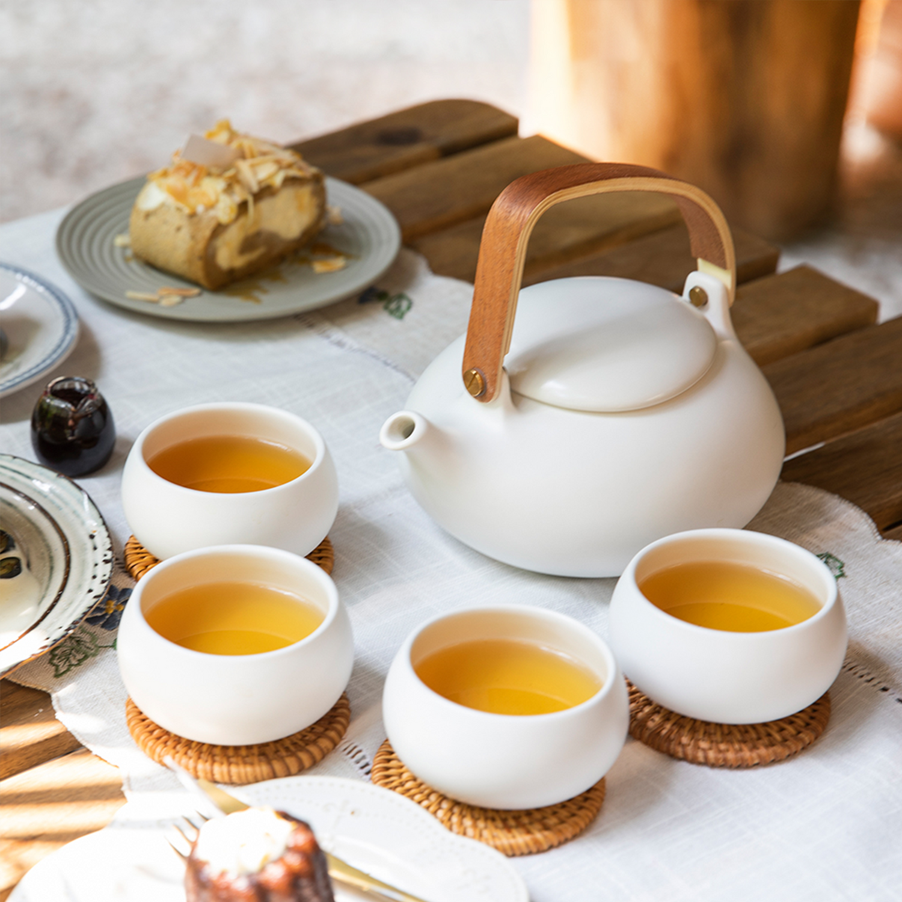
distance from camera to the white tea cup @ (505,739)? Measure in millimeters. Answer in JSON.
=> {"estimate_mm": 629}
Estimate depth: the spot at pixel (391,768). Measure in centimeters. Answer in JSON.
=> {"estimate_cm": 68.0}
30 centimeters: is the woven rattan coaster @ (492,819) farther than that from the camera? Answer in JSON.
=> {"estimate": true}
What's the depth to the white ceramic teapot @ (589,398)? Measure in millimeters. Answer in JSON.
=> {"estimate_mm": 738}
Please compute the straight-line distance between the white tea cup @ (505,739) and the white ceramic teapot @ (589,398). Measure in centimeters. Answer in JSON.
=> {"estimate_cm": 17.1}
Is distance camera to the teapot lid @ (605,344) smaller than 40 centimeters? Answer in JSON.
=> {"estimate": false}
